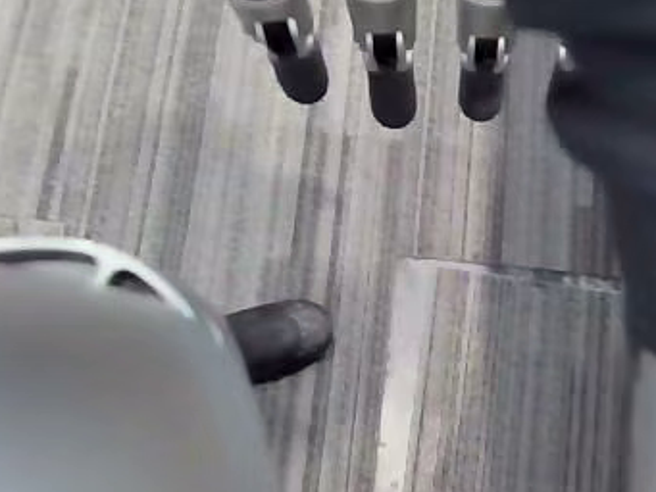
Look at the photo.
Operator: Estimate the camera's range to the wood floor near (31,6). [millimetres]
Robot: I'd estimate 598 millimetres.
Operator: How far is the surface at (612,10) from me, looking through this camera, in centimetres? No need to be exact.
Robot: About 4 centimetres.
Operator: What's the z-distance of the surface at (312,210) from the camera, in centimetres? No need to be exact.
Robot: The camera is 56 centimetres from the surface at (312,210).
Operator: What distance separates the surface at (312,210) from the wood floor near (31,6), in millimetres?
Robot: Somewhere around 324 millimetres.
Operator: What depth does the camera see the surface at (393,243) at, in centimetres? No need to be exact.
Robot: 55 centimetres from the camera.
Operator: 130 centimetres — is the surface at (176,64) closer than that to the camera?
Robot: yes
